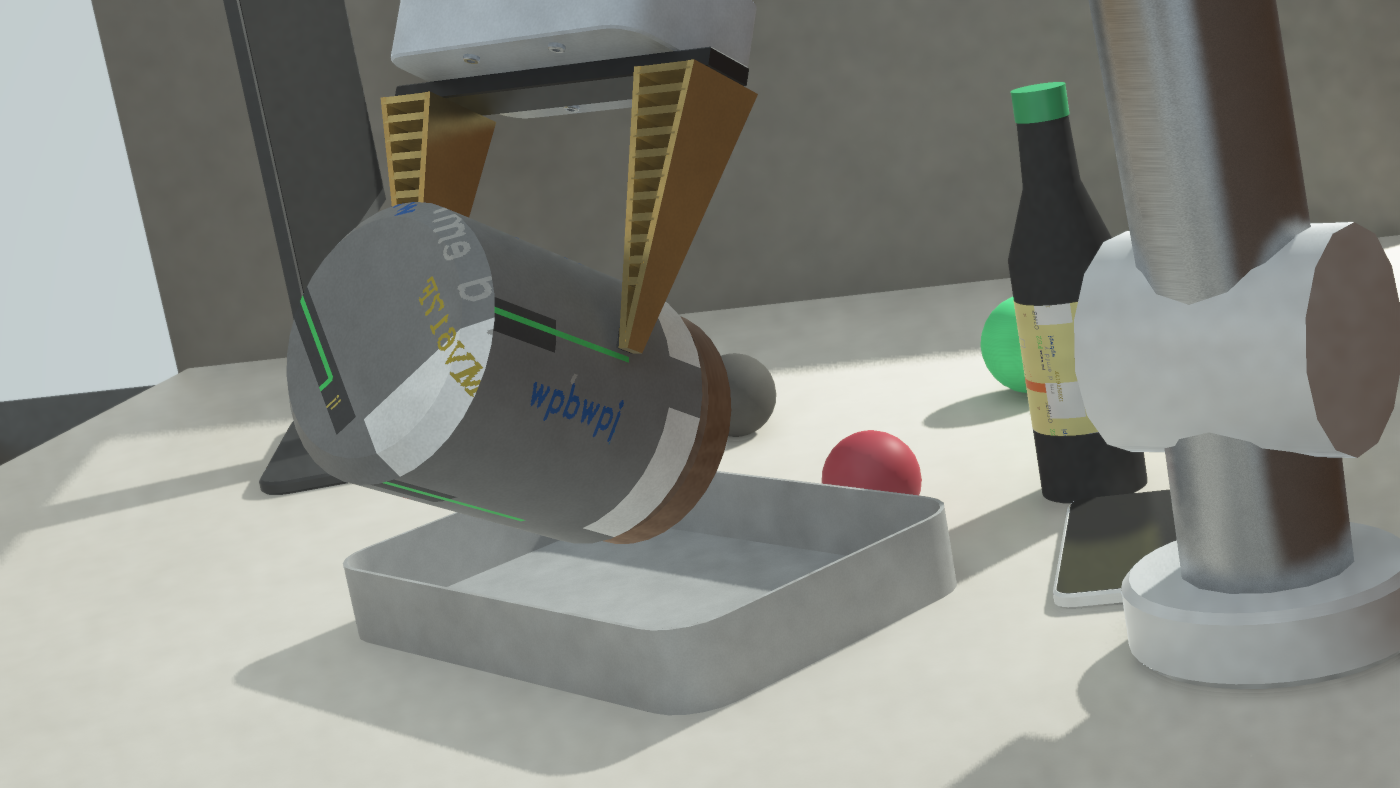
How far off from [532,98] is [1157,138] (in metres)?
0.367

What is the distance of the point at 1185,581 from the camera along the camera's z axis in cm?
104.3

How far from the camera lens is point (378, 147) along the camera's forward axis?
2080 millimetres

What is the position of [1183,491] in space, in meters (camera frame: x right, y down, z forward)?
(0.213, 0.043, 1.024)

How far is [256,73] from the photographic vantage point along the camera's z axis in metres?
1.429

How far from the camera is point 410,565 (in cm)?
133.0

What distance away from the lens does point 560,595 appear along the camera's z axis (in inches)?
50.94

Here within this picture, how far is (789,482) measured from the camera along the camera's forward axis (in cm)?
129.1

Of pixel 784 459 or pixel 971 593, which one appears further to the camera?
pixel 784 459

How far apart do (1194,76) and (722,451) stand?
36.2 cm

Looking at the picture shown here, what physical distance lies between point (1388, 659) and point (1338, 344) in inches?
5.60

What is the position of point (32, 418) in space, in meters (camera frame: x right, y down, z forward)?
(-1.920, 0.070, 6.670)

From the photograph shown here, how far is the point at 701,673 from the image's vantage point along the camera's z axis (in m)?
1.085

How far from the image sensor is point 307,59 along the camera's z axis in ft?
5.451

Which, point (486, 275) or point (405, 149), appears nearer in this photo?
point (486, 275)

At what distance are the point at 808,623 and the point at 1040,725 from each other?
15.7cm
